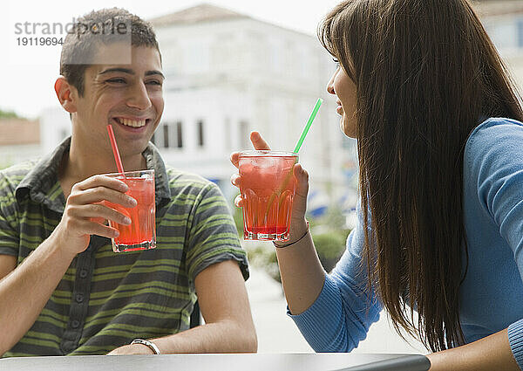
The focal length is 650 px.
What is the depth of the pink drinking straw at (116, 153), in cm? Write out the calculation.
Opposite edges: (109, 124), (121, 174)
Physical span ≈ 12.2 cm
Span in pixels = √((121 − 109)² + (174 − 124)²) = 51 px
Depth = focal length × physical span / span in pixels = 650 × 12.2 / 51 = 155.5 cm
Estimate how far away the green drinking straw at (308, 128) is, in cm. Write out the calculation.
Opposite edges: (321, 98), (294, 153)
Physical span ≈ 12.9 cm
Span in pixels = √((321 − 294)² + (153 − 98)²) = 61 px
Depth = focal length × physical span / span in pixels = 650 × 12.9 / 61 = 137.5 cm
